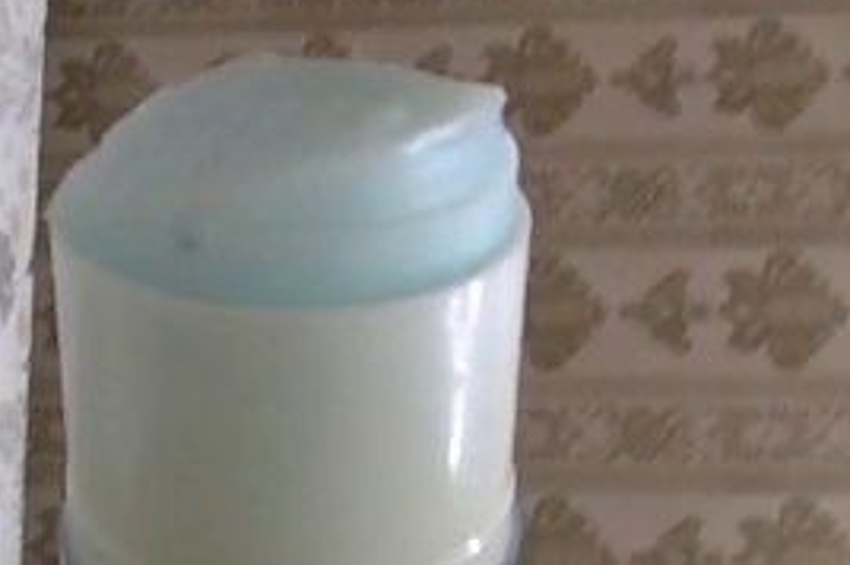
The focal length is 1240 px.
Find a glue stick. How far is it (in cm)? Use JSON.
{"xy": [290, 249], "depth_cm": 5.3}
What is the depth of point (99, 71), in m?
0.801
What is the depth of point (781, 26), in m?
0.746
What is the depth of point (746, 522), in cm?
69.4
